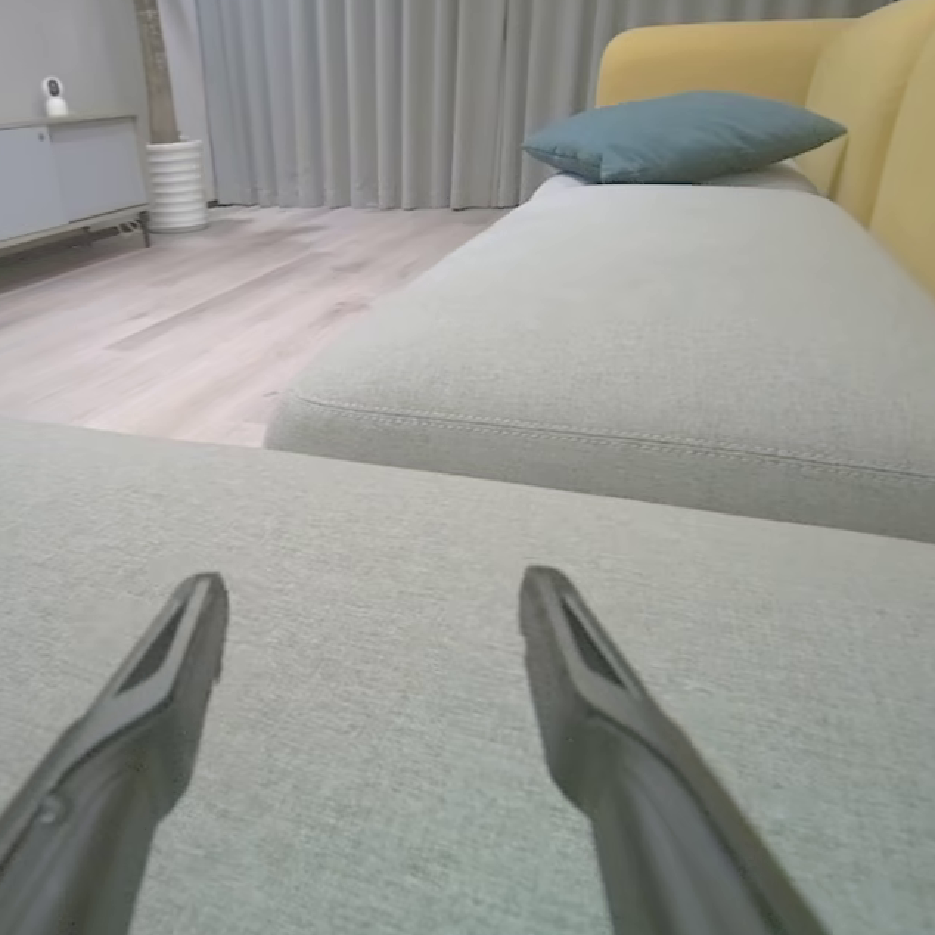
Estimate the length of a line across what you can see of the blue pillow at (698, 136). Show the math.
Real size ≈ 62.8 cm
Edge pixels: (525, 142), (842, 132)
Size in pixels = √((842 - 525)² + (142 - 132)²) = 317 px
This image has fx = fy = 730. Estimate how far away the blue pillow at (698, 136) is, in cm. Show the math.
Distance = focal length × real size / size in pixels = 730 × 62.8 / 317 = 144.6 cm
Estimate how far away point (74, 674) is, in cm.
23.1
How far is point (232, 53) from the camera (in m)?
3.51
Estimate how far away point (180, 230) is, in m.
3.26
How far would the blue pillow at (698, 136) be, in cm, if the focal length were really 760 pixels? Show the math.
Distance = focal length × real size / size in pixels = 760 × 62.8 / 317 = 150.6 cm
